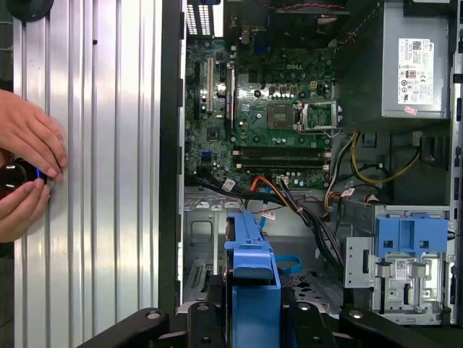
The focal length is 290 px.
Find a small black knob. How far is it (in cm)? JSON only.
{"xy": [15, 177], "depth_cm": 43.8}
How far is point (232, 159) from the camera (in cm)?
47.5
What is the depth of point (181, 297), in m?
0.34
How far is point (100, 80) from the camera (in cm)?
49.2
